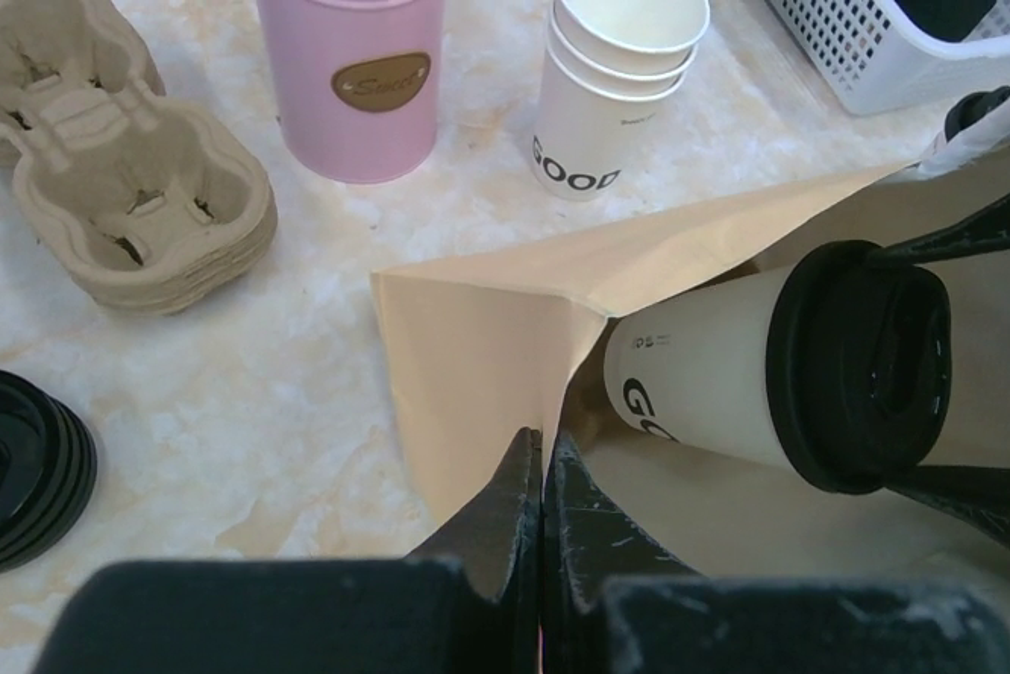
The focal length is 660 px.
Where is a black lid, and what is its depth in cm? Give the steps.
Location: (857, 342)
Endpoints: (858, 242), (858, 492)
Apparent size = 492 - 242 = 250 px
Real size: about 8.2 cm
Distance = focal length * real size / apparent size = 660 * 8.2 / 250 = 21.6 cm
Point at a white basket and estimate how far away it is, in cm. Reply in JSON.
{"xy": [893, 69], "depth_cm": 50.3}
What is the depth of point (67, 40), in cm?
38.3
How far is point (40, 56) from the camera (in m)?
0.384
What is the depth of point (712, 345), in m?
0.236
